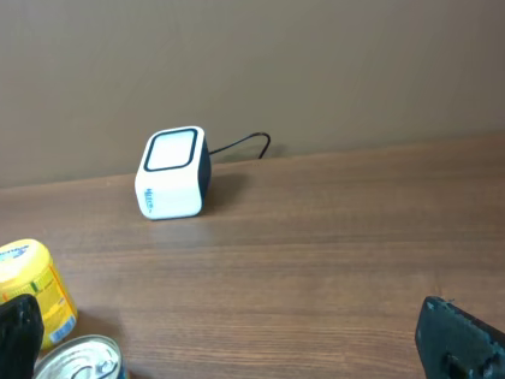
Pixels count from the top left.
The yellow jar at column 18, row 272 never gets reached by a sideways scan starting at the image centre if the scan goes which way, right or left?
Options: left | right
right
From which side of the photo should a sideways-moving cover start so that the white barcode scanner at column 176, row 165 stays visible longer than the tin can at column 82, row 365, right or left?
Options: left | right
left
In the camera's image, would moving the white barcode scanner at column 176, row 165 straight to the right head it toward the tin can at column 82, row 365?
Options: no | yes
no
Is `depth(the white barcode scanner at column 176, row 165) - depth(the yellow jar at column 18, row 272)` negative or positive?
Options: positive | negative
positive
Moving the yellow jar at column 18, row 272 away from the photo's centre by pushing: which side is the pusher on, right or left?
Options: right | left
right
